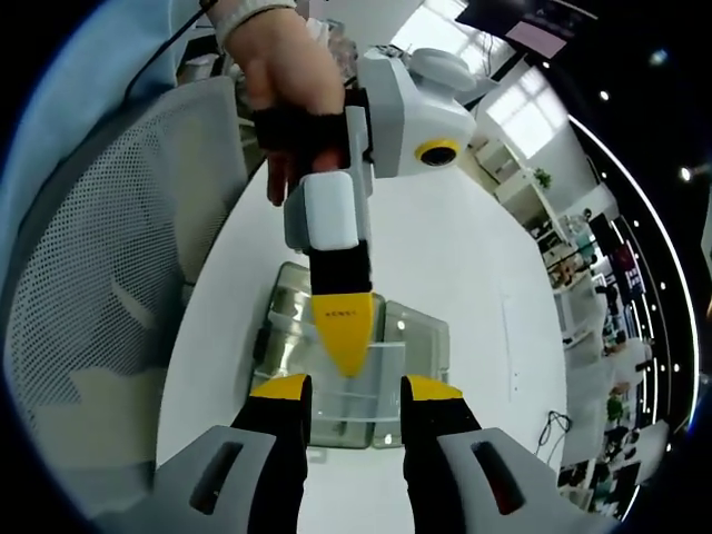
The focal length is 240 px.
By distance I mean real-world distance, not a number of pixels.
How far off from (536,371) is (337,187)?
69.8 cm

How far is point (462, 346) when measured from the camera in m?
0.35

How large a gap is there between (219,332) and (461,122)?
9.94 inches

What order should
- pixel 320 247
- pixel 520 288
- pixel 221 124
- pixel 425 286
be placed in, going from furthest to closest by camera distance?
pixel 520 288, pixel 425 286, pixel 221 124, pixel 320 247

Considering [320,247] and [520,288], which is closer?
[320,247]

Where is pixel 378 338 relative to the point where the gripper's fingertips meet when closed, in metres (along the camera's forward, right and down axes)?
(0.114, 0.019, 0.008)

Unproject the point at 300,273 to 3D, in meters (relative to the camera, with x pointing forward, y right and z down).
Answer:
(0.222, -0.054, 0.001)

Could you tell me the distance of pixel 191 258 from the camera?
0.23 m

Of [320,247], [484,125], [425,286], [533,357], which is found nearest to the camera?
[320,247]

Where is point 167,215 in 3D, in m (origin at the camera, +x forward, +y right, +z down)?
(0.184, -0.199, -0.060)

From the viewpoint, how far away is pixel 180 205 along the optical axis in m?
0.20

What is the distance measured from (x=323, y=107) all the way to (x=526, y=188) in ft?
12.51

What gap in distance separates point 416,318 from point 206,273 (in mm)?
251

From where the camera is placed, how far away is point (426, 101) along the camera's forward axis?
0.09m

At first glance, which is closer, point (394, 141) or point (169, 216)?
point (394, 141)

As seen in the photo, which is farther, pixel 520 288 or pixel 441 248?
pixel 520 288

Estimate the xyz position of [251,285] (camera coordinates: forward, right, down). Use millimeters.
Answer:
(234, -112, 14)

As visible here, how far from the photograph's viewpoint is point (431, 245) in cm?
41.9

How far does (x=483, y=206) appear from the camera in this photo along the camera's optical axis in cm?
68.6

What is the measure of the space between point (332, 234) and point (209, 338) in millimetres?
182

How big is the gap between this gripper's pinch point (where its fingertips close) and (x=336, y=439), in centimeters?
10.3

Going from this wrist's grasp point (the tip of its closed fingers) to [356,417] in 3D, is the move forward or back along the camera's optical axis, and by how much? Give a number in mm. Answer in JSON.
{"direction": "forward", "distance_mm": 75}

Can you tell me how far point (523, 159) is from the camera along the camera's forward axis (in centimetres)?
362.1

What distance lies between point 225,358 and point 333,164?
197mm

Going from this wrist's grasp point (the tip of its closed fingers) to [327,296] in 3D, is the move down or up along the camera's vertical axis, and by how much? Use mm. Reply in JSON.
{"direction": "up", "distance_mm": 51}

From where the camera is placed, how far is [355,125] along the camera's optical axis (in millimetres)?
92

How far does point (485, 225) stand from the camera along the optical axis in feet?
2.04
